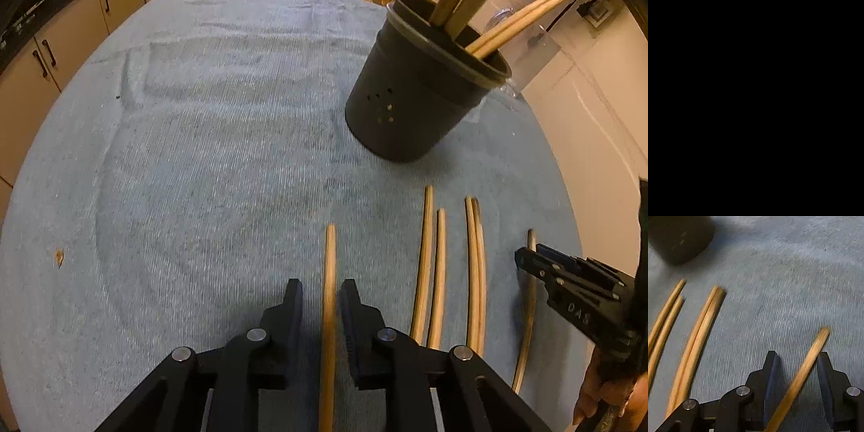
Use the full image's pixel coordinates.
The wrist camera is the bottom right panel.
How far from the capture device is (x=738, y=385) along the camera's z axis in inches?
5.10

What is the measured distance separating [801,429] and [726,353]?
80 mm

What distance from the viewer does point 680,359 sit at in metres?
0.145

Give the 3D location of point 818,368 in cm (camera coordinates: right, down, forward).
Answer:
(4.1, 3.1, 11.3)

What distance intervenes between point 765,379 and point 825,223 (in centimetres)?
16.2

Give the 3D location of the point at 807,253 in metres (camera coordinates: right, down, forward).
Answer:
(0.045, -0.064, 0.149)

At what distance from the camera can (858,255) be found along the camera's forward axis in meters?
0.139

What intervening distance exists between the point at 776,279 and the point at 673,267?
116mm

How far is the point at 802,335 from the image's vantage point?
130 mm

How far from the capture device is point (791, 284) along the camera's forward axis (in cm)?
14.3

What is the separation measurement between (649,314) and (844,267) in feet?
0.648

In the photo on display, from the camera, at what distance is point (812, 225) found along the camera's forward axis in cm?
15.7

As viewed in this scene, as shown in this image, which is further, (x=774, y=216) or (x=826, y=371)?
(x=774, y=216)

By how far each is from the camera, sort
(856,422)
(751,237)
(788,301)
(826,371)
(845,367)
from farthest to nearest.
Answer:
1. (751,237)
2. (788,301)
3. (845,367)
4. (826,371)
5. (856,422)

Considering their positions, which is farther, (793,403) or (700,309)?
(700,309)

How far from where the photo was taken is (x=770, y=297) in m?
0.144

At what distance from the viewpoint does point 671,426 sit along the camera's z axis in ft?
0.198

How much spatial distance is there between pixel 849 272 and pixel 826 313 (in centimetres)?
4.5

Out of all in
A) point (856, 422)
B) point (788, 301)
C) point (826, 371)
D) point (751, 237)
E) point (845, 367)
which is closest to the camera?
point (856, 422)

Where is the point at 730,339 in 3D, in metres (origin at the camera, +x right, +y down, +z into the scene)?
(-0.020, 0.012, 0.140)

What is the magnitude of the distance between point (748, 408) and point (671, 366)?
10.2 centimetres

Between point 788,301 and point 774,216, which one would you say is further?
point 774,216

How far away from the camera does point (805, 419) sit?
4.43 inches
